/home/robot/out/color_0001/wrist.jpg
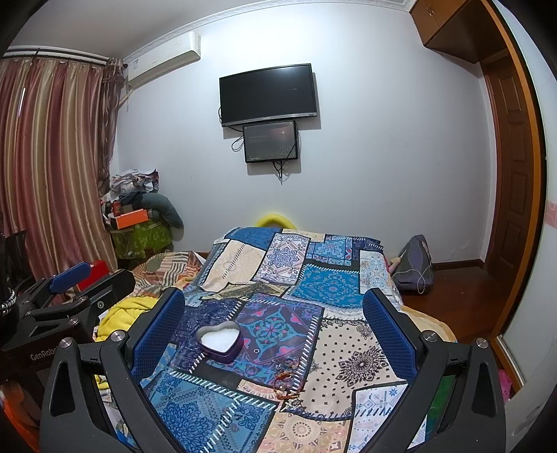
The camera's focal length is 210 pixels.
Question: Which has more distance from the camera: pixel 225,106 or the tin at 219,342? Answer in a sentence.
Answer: Of the tin at 219,342 and pixel 225,106, the more distant from the viewpoint is pixel 225,106.

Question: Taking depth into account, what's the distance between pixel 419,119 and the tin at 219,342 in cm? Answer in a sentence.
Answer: The real-world distance between pixel 419,119 and the tin at 219,342 is approximately 182.9 cm.

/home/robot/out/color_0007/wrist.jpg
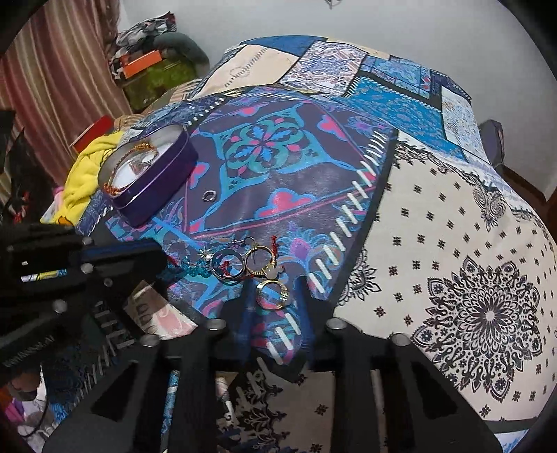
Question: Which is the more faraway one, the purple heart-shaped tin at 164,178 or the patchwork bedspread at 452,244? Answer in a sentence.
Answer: From the camera's viewpoint, the farther of the purple heart-shaped tin at 164,178 and the patchwork bedspread at 452,244 is the purple heart-shaped tin.

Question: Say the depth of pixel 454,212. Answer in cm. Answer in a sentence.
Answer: The depth of pixel 454,212 is 12.0 cm.

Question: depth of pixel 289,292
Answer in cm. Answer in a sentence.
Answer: The estimated depth of pixel 289,292 from the camera is 11.9 cm.

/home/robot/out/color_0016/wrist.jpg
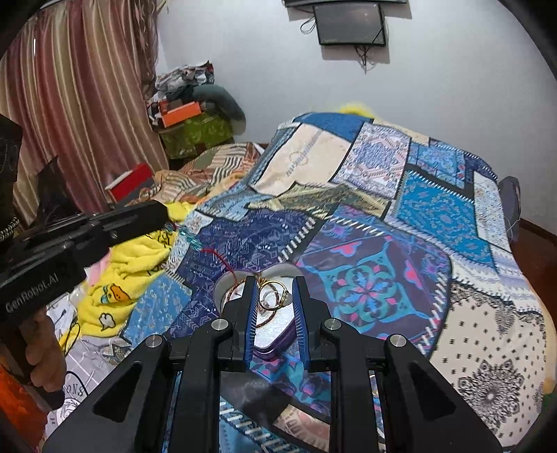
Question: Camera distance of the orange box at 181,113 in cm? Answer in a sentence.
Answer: The distance from the camera to the orange box at 181,113 comes out to 122.2 cm.

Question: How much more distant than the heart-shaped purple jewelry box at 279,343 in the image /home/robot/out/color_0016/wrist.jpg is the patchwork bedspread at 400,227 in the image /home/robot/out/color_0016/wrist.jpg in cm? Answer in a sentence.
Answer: Taking the heart-shaped purple jewelry box at 279,343 in the image /home/robot/out/color_0016/wrist.jpg as the reference, the patchwork bedspread at 400,227 in the image /home/robot/out/color_0016/wrist.jpg is farther away by 12.1 cm.

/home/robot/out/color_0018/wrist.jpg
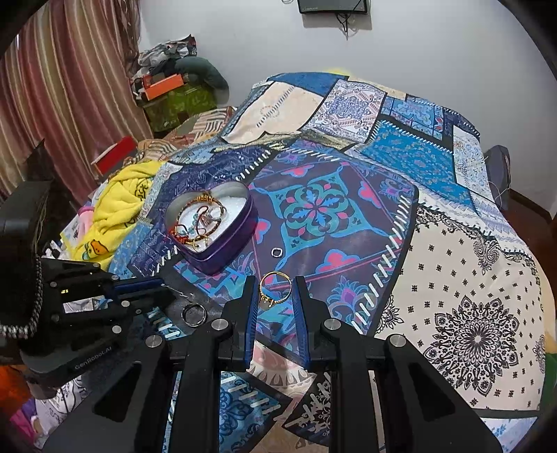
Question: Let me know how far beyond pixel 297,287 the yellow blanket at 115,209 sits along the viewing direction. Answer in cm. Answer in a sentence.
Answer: The extra depth of the yellow blanket at 115,209 over pixel 297,287 is 30.9 cm.

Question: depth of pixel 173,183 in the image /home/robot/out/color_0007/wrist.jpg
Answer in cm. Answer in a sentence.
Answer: The distance between the lens and pixel 173,183 in the image /home/robot/out/color_0007/wrist.jpg is 16.0 cm.

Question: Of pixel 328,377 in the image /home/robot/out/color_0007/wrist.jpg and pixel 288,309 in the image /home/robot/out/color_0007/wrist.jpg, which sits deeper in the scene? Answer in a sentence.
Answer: Comparing how far pixel 328,377 in the image /home/robot/out/color_0007/wrist.jpg and pixel 288,309 in the image /home/robot/out/color_0007/wrist.jpg are from the camera, the farther is pixel 288,309 in the image /home/robot/out/color_0007/wrist.jpg.

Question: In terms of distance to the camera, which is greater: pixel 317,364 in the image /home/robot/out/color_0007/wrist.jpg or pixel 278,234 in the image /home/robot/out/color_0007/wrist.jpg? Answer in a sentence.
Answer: When pixel 317,364 in the image /home/robot/out/color_0007/wrist.jpg and pixel 278,234 in the image /home/robot/out/color_0007/wrist.jpg are compared by camera distance, the farther is pixel 278,234 in the image /home/robot/out/color_0007/wrist.jpg.

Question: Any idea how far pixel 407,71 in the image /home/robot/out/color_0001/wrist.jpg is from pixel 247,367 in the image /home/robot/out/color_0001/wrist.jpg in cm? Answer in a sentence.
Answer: The straight-line distance between pixel 407,71 in the image /home/robot/out/color_0001/wrist.jpg and pixel 247,367 in the image /home/robot/out/color_0001/wrist.jpg is 201.4 cm.

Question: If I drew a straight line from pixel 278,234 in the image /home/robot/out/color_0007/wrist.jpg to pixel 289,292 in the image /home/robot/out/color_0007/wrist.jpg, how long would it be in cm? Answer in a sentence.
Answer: A string stretched from pixel 278,234 in the image /home/robot/out/color_0007/wrist.jpg to pixel 289,292 in the image /home/robot/out/color_0007/wrist.jpg would measure 3.8 cm.

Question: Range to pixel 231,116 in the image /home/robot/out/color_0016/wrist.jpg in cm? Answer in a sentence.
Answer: Seen from the camera, pixel 231,116 in the image /home/robot/out/color_0016/wrist.jpg lies at a depth of 150.6 cm.

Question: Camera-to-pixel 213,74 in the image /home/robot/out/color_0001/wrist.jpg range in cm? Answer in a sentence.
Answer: The camera is separated from pixel 213,74 in the image /home/robot/out/color_0001/wrist.jpg by 141.5 cm.

